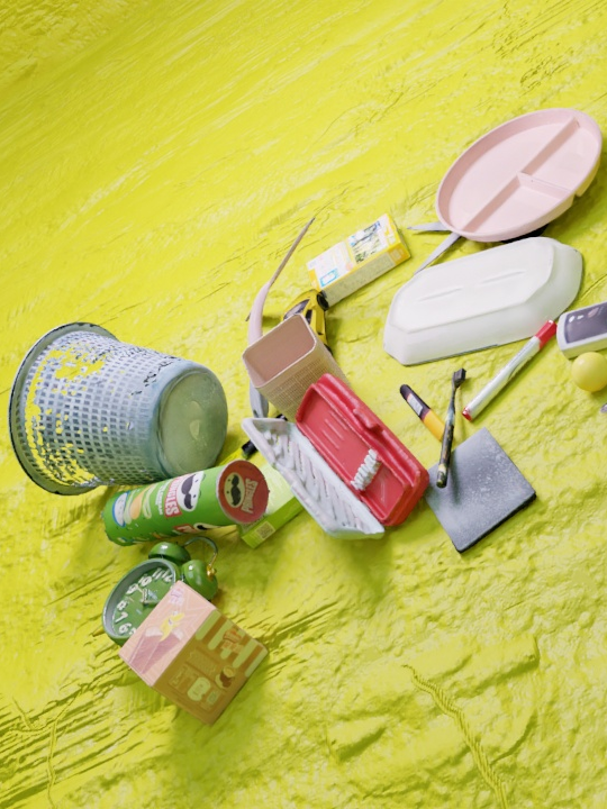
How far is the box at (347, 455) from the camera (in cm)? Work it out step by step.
Edge pixels: (301, 398), (402, 522)
Physical size ≈ 16.9 cm
Apparent size = sqrt((402 - 301)^2 + (522 - 398)^2) = 160 px
Focal length ≈ 1030 px
Depth = focal length * physical size / apparent size = 1030 * 16.9 / 160 = 108.8 cm
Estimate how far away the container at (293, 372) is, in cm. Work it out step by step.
Edge pixels: (246, 347), (292, 419)
Physical size ≈ 10.1 cm
Apparent size = sqrt((292 - 246)^2 + (419 - 347)^2) = 85 px
Depth = focal length * physical size / apparent size = 1030 * 10.1 / 85 = 122.4 cm
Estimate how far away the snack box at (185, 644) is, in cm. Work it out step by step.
Edge pixels: (147, 615), (239, 690)
Physical size ≈ 11.9 cm
Apparent size = sqrt((239 - 147)^2 + (690 - 615)^2) = 119 px
Depth = focal length * physical size / apparent size = 1030 * 11.9 / 119 = 103.0 cm
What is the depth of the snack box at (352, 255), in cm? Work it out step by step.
Edge pixels: (314, 287), (400, 233)
Physical size ≈ 14.0 cm
Apparent size = sqrt((400 - 314)^2 + (287 - 233)^2) = 102 px
Depth = focal length * physical size / apparent size = 1030 * 14.0 / 102 = 141.4 cm
